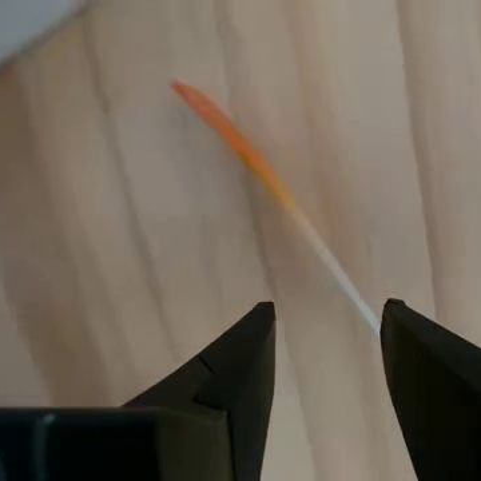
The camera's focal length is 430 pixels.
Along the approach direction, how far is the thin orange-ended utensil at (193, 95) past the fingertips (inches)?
1.9 in
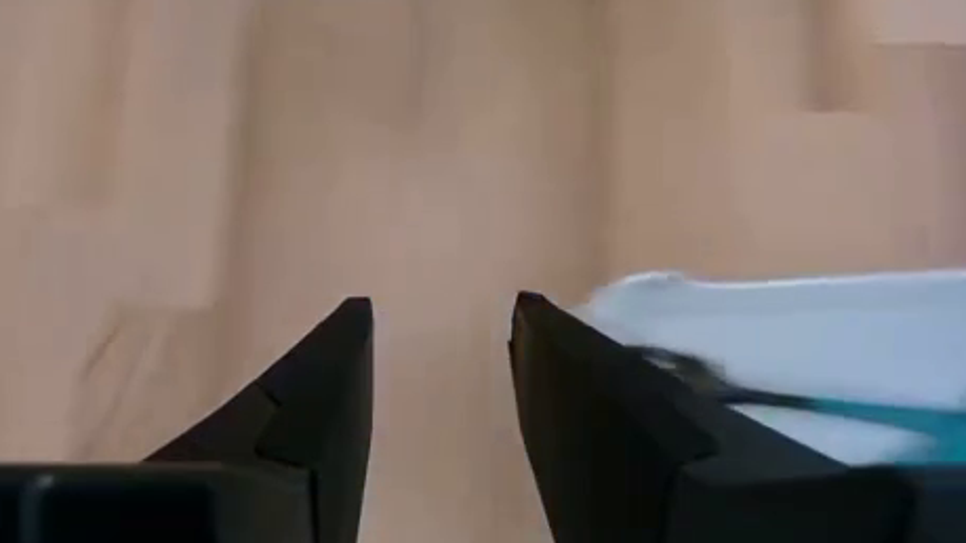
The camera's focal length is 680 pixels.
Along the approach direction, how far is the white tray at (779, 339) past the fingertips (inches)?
3.3 in
